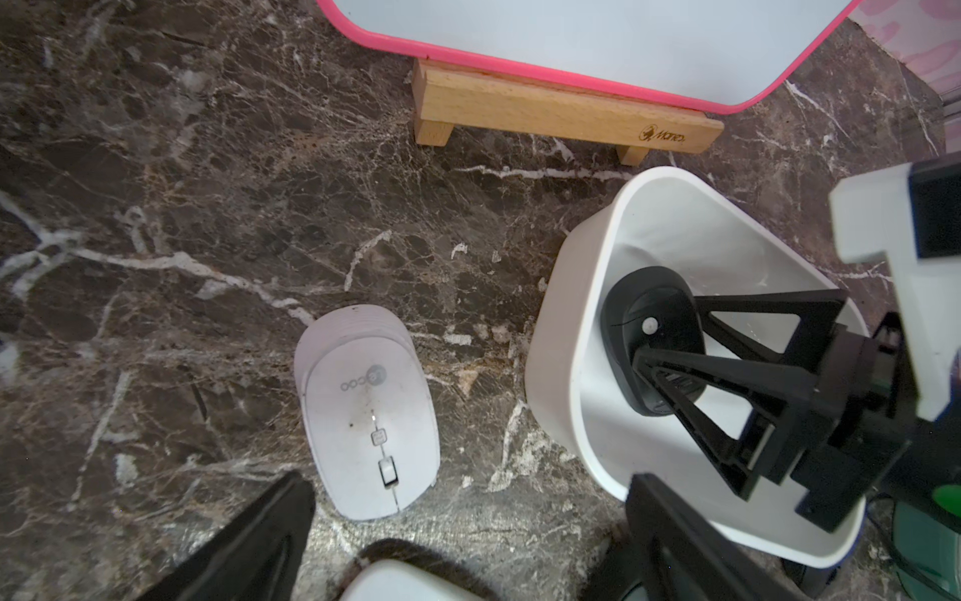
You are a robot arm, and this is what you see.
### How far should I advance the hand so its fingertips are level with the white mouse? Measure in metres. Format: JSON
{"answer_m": 0.050}

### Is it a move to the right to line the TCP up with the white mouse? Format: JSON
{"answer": false}

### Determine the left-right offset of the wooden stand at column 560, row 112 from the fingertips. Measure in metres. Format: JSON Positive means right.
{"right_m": 0.046}

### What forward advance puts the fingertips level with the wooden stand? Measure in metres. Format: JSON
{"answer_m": 0.130}

